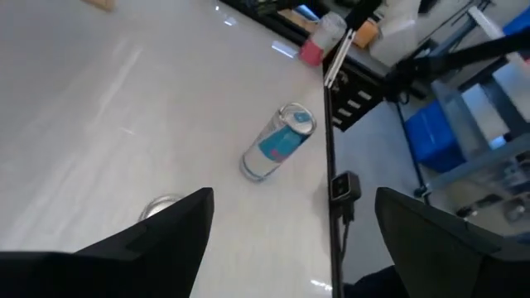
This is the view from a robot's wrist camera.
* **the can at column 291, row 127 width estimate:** 5 cm
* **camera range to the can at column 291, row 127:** 32 cm
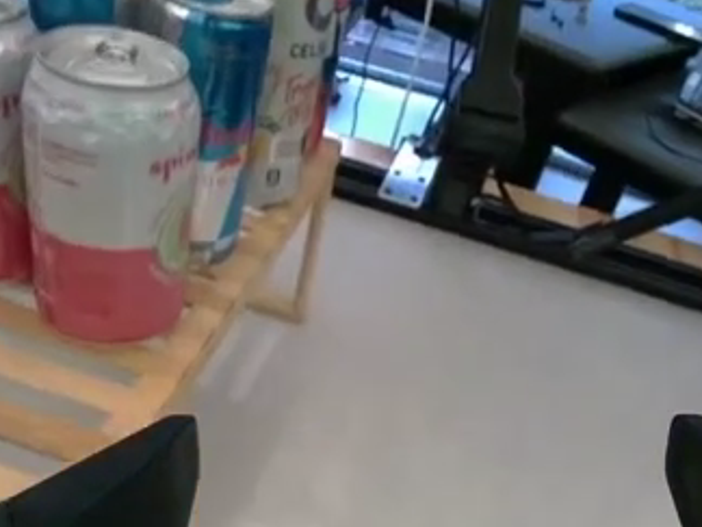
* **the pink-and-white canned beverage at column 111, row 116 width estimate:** 6 cm
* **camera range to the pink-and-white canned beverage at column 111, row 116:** 24 cm
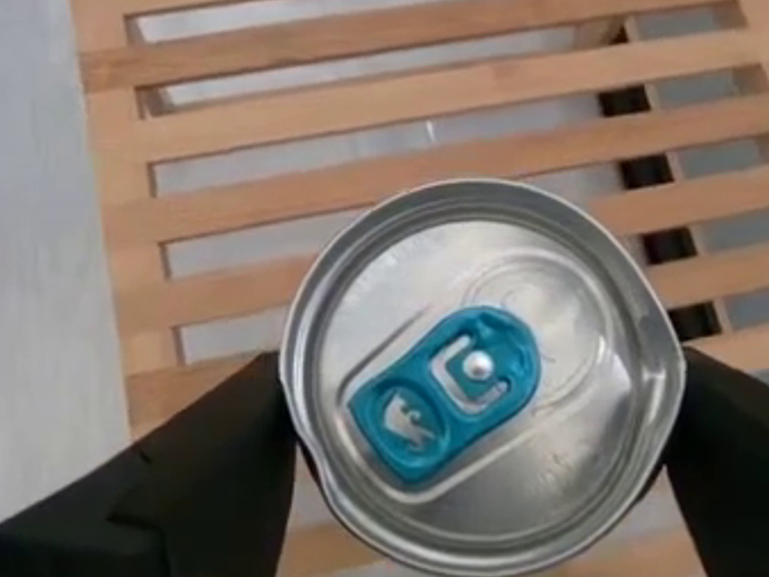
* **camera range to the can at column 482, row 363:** 9 cm
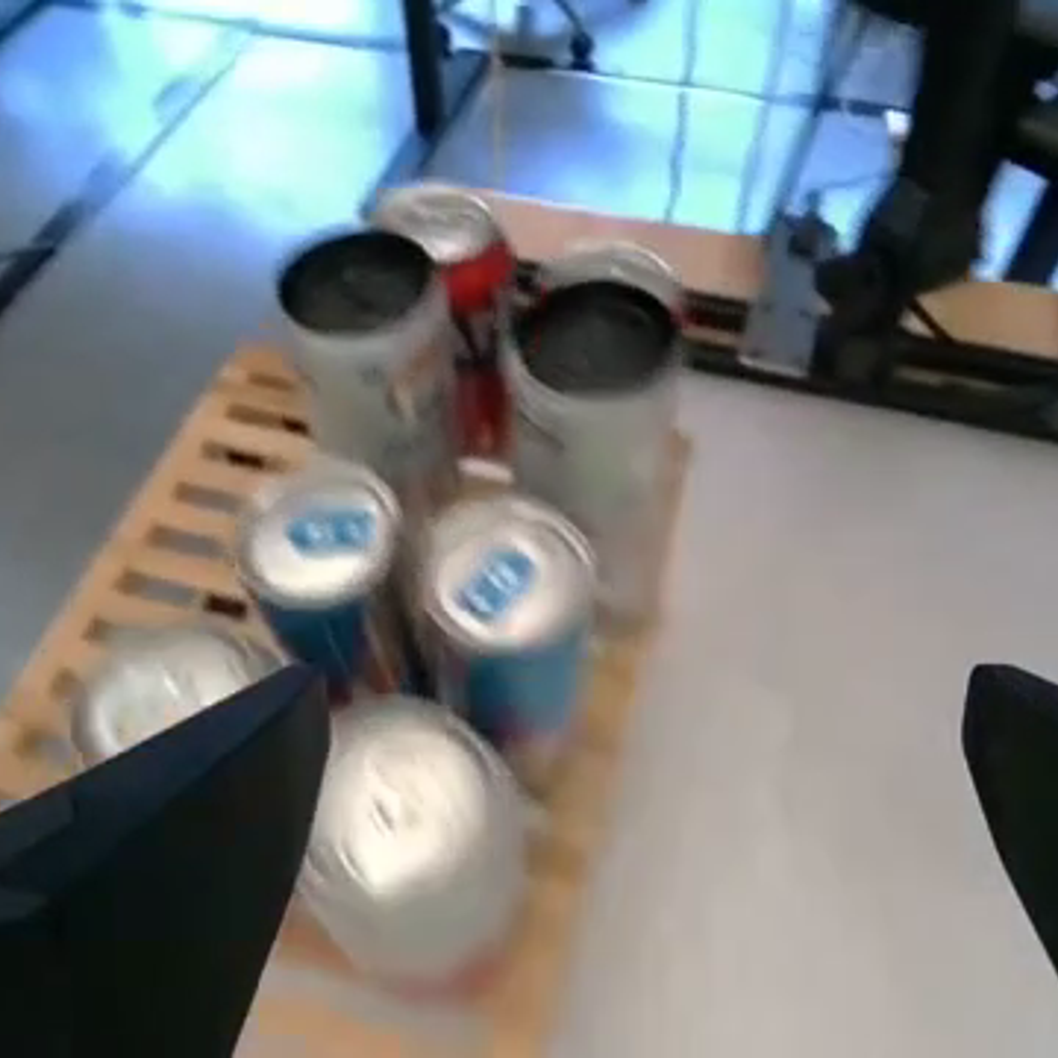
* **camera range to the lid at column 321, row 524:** 29 cm
